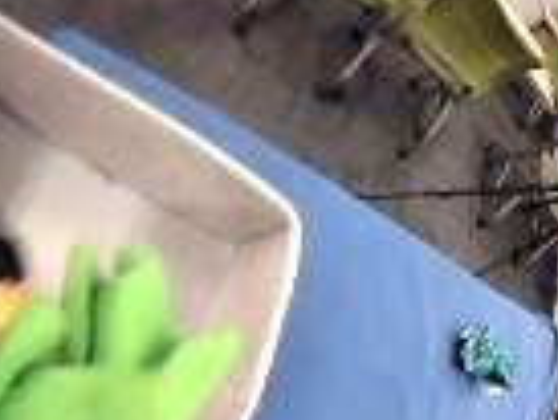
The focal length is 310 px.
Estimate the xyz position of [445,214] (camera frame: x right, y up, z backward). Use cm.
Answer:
(89.6, -0.1, -152.2)

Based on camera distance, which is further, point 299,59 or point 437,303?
point 299,59

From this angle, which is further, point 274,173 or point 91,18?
point 91,18

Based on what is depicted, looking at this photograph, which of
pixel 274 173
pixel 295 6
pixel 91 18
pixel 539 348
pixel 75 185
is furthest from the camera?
pixel 295 6

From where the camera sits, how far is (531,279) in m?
1.792

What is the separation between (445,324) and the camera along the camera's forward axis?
41.7cm

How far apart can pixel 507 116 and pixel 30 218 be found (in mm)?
2876

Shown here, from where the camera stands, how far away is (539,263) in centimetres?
187.0

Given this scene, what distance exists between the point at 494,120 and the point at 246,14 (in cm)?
189.8

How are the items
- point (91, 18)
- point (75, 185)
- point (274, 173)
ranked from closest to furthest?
point (75, 185), point (274, 173), point (91, 18)

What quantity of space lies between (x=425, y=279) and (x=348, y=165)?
37.77 inches

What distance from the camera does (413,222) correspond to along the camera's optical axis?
4.669 feet

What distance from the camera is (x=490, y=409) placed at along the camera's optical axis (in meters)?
0.429

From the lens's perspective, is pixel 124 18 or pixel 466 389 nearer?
pixel 466 389

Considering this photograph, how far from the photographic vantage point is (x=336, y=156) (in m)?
1.310

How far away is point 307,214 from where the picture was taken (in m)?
0.365

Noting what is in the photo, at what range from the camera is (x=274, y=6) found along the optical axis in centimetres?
136.4

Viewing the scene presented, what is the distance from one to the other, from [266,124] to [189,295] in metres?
1.030

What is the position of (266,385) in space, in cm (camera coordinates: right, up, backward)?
(-1.6, -19.1, -30.3)

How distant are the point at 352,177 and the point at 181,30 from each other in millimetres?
945

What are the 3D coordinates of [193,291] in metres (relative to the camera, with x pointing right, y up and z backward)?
(-0.081, -0.075, -0.277)

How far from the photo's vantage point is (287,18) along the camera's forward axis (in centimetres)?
137.0

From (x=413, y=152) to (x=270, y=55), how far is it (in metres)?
0.841
